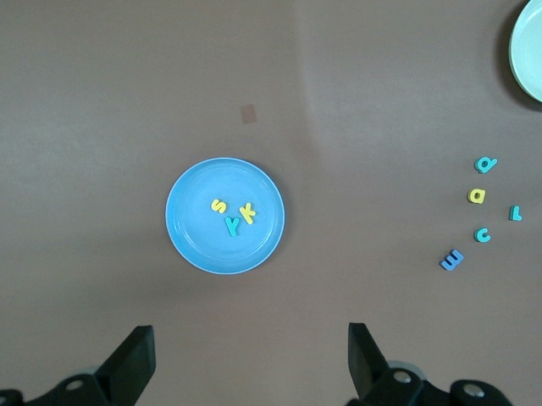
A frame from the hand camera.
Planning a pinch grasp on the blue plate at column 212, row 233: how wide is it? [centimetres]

19.7 centimetres

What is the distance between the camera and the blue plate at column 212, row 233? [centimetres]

56.6 centimetres

